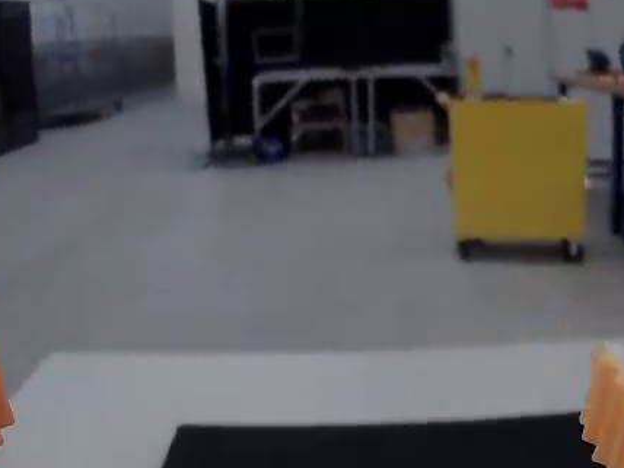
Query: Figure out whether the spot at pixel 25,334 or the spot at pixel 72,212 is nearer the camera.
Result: spot at pixel 25,334
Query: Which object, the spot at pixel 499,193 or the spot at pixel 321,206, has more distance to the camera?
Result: spot at pixel 321,206
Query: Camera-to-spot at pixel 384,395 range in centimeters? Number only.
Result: 99
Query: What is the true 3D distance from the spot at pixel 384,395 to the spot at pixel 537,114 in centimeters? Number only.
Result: 322
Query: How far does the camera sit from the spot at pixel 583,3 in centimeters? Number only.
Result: 651
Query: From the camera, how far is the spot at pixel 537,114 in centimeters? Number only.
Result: 392
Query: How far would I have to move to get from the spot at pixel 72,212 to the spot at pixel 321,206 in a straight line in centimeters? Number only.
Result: 177
